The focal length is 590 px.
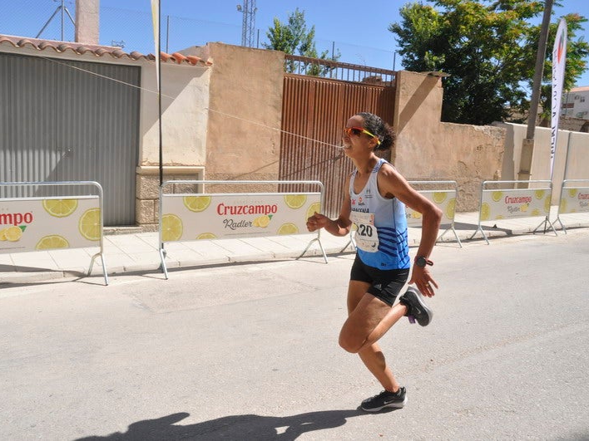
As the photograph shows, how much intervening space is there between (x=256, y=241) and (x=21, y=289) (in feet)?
14.1

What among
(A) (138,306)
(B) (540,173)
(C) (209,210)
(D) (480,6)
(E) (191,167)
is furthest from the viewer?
(D) (480,6)

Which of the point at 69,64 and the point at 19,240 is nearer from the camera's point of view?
the point at 19,240

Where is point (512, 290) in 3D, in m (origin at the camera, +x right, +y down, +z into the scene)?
(2.80, 0.90, 7.61)

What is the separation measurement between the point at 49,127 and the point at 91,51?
4.77 ft

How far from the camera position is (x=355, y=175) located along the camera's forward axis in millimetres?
4079

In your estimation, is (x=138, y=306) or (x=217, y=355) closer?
(x=217, y=355)

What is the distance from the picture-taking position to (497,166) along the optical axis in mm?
16275

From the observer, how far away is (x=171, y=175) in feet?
35.8

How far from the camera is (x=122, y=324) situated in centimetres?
572

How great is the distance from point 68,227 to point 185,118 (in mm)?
4179

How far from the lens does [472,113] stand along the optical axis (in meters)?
21.4

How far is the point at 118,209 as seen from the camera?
34.9 ft

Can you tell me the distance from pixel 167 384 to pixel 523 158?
13.0 m

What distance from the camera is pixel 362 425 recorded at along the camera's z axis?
3805 mm

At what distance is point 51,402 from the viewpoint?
13.0 ft

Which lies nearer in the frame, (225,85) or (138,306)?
(138,306)

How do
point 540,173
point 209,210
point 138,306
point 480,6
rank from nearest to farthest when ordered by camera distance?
point 138,306
point 209,210
point 540,173
point 480,6

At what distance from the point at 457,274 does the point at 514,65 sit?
1461 centimetres

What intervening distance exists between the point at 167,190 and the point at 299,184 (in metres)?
2.96

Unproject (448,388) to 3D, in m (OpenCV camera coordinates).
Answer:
(1.15, 1.26, 4.43)

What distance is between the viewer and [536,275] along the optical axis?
339 inches

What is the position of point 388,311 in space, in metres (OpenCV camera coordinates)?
(0.59, 0.58, 3.76)
